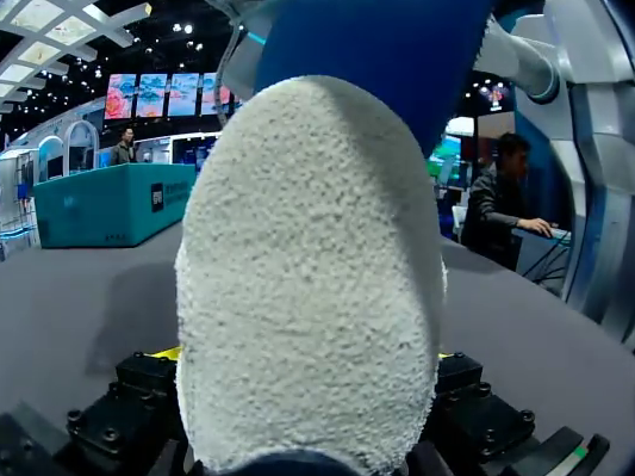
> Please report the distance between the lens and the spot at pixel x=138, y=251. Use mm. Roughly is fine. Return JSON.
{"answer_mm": 330}
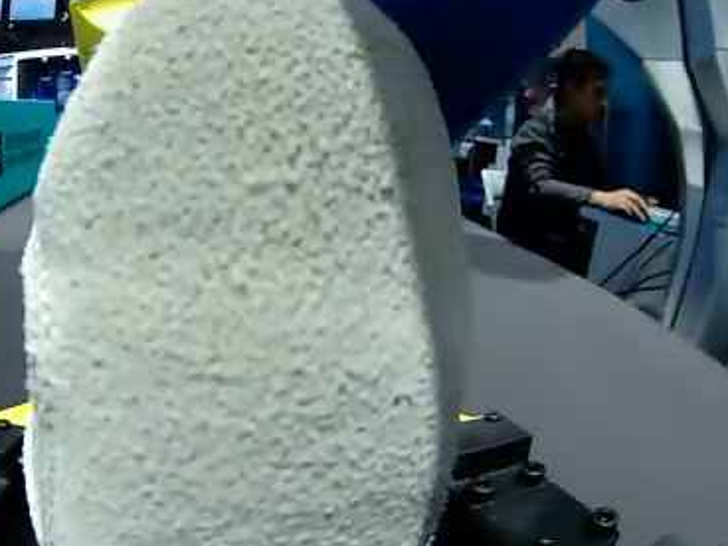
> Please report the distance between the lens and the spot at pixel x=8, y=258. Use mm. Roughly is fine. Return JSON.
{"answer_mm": 245}
